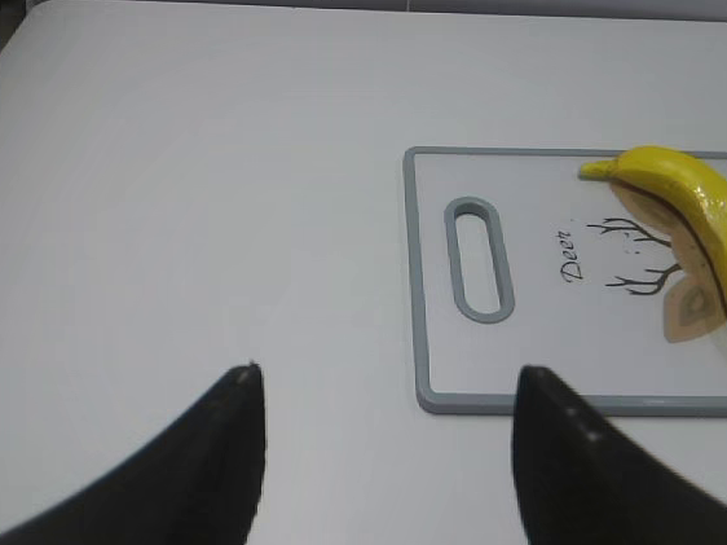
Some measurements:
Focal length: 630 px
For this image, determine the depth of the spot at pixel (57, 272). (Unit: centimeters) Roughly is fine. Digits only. 44
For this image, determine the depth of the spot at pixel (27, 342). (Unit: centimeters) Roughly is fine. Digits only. 40
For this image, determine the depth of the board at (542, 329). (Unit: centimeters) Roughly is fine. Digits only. 41
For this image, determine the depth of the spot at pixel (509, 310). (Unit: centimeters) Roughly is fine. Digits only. 41
